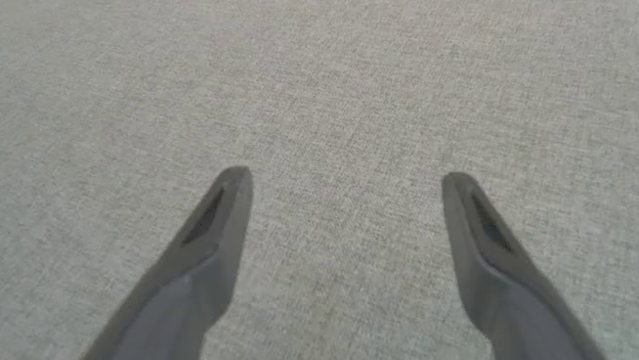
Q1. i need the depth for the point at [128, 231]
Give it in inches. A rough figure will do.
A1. About 7 in.

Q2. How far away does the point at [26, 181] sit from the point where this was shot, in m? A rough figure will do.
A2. 0.19 m or so.

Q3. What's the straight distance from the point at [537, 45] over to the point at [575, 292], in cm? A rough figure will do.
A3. approx 11 cm

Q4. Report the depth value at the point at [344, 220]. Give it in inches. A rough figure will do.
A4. Looks like 6 in.

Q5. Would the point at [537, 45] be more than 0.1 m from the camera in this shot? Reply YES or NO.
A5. YES.

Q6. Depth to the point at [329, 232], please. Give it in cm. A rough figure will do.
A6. Roughly 15 cm.

